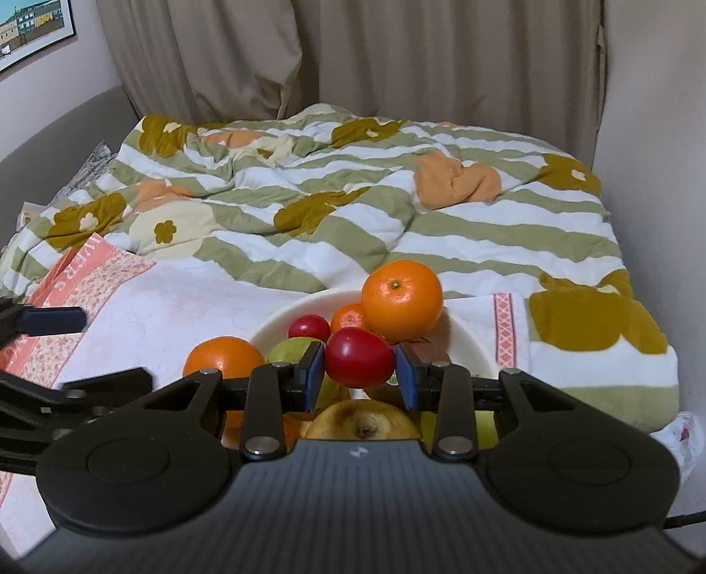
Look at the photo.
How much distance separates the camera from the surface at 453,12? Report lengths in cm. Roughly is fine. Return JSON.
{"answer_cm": 83}

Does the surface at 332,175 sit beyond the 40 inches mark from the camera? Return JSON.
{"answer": false}

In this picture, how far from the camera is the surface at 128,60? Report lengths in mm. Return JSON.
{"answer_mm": 1094}

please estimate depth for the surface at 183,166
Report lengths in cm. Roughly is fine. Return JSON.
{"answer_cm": 91}

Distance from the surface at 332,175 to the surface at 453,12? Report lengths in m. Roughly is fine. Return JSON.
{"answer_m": 0.75}

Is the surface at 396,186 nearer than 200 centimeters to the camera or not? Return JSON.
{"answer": true}

